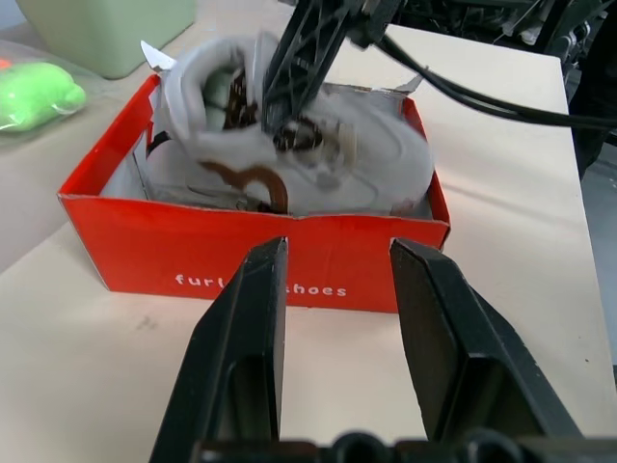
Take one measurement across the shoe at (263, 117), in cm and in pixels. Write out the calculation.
Real size ≈ 14.8 cm
Opposite edges: (174, 64), (412, 207)
Size in pixels = √((412 − 174)² + (207 − 64)²) = 278 px
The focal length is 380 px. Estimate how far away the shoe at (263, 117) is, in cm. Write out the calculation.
Depth = focal length × real size ÷ size in pixels = 380 × 14.8 ÷ 278 = 20.2 cm
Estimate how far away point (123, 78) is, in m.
0.455
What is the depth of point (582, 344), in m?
0.244
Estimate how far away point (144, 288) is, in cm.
24.0
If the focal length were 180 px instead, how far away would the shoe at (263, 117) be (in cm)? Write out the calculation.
Depth = focal length × real size ÷ size in pixels = 180 × 14.8 ÷ 278 = 9.6 cm
